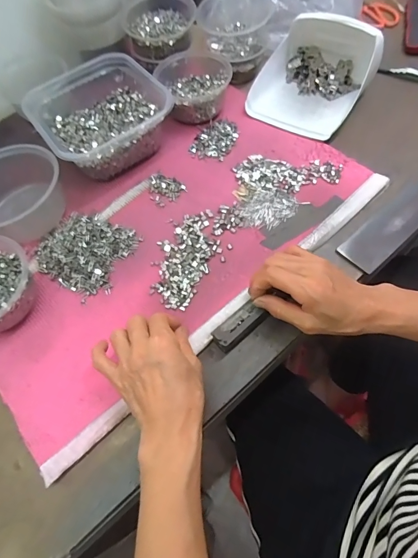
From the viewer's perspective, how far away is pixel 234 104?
0.56 metres

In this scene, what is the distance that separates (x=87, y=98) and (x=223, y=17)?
273 millimetres

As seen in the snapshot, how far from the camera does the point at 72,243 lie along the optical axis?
44.4 cm

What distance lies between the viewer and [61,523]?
33.0 cm

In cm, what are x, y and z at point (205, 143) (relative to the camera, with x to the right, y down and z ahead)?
(-0.5, -20.1, 51.8)

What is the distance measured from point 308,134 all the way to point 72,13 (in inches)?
15.48

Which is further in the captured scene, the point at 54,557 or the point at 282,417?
the point at 282,417

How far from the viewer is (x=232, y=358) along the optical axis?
0.39 m

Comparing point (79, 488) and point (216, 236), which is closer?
point (79, 488)

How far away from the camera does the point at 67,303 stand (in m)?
0.42

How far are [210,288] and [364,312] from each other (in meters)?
0.17

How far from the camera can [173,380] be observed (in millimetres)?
298

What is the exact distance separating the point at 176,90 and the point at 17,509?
22.60 inches

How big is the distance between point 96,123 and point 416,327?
509 millimetres

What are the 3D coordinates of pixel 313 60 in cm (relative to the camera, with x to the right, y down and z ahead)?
(16.8, -35.1, 55.9)

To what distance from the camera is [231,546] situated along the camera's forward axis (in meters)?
0.86

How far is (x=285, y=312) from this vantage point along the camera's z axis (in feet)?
1.17

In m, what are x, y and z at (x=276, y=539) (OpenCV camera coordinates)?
(0.087, 0.340, 0.461)

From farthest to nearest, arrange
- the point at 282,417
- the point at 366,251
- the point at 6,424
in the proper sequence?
1. the point at 282,417
2. the point at 366,251
3. the point at 6,424

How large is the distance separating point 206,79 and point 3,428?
553mm

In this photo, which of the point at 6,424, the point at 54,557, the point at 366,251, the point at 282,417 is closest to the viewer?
the point at 54,557

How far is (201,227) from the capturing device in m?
0.45

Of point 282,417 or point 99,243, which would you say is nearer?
point 99,243
